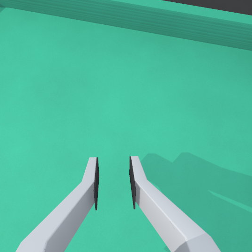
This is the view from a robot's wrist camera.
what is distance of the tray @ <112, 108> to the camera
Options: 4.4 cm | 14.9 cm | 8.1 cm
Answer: 14.9 cm
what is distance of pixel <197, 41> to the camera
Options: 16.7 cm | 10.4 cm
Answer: 16.7 cm
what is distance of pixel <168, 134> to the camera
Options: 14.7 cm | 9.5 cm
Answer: 14.7 cm
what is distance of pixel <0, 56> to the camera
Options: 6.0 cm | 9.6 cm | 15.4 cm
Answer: 15.4 cm
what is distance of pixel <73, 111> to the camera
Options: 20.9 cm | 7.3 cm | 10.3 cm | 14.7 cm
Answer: 14.7 cm
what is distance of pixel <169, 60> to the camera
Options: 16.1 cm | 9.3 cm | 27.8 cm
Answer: 16.1 cm
